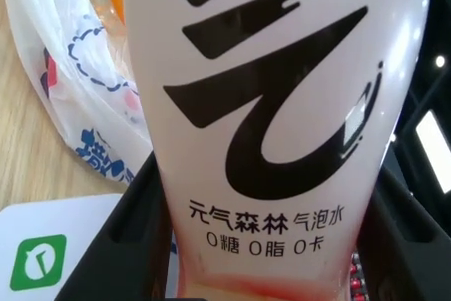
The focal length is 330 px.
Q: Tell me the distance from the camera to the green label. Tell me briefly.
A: Its depth is about 11.9 cm.
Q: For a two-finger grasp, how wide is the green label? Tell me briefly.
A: 1.8 cm
